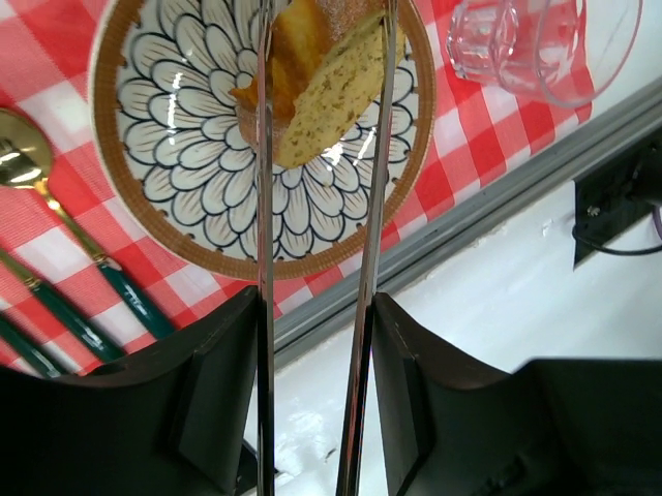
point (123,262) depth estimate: 0.263 m
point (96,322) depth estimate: 0.274 m
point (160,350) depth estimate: 0.087 m
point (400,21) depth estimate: 0.244 m
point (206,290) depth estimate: 0.295 m
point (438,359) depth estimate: 0.082 m
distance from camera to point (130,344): 0.289 m
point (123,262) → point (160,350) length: 0.203 m
